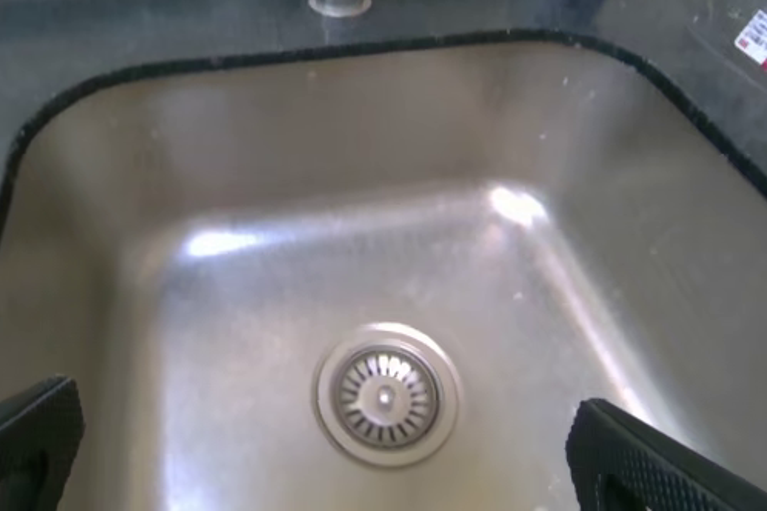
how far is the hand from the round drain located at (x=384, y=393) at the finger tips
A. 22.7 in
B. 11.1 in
B
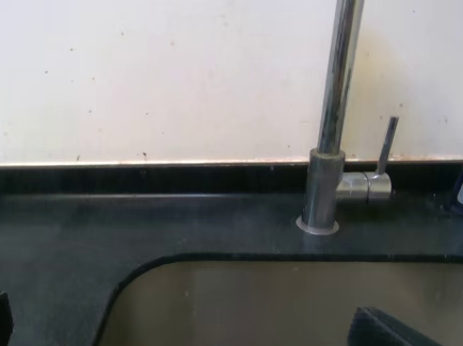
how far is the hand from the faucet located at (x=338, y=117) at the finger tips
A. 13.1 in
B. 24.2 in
A
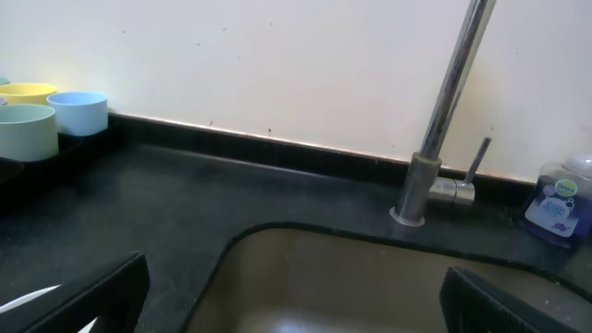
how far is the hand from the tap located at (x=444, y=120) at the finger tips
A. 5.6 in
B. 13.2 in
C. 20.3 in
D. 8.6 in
B
